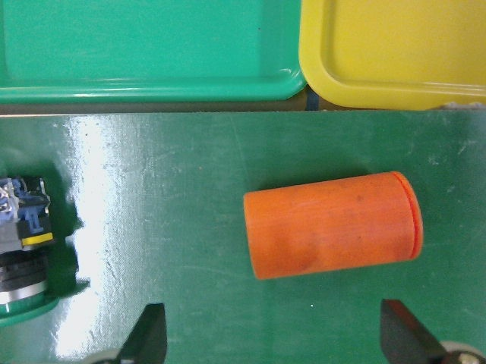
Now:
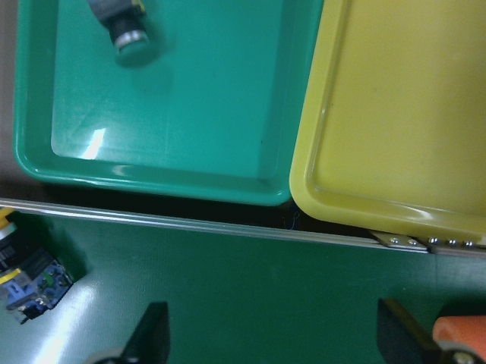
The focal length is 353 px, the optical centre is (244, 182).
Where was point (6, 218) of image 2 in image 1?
out of view
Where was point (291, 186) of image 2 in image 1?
[304, 66]
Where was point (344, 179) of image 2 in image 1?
[369, 62]
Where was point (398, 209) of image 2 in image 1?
[443, 88]
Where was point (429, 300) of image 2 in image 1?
out of view
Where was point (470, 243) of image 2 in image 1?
out of view
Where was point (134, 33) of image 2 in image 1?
out of view
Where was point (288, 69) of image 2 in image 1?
out of view
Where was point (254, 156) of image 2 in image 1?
[252, 48]
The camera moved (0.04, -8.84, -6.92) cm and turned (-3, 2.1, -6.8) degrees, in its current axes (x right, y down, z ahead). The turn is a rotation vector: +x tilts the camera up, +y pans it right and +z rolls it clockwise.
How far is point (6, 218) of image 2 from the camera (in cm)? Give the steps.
Same point in image 1: out of view, so can't triangulate
Estimated depth ≈ 26.3 cm
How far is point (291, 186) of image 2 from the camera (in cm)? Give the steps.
Same point in image 1: (304, 66)
Lens distortion: small
Corrected for the turn = (304, 66) rotated by (3, -2.1, 6.8) degrees = (306, 53)
Shift in y = 53 − 186 = -133 px
Pixels from centre = 53 − 182 = -129 px
Depth = (focal length × move down − pixels from centre × move ahead) / shift = (353 × (-8.84) − (-129) × (-6.92)) / (-133) = (-3120.52 − 892.68) / (-133) = -4013.2 / (-133) = 30.2 cm
